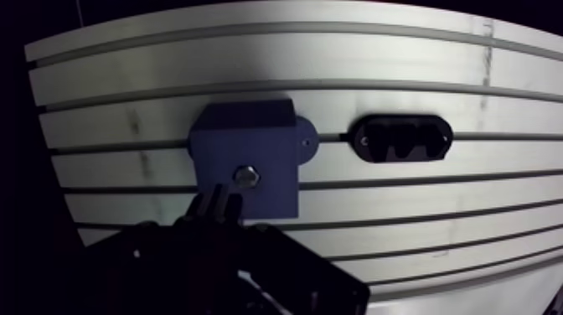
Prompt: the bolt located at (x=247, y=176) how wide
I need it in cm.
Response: 1.9 cm

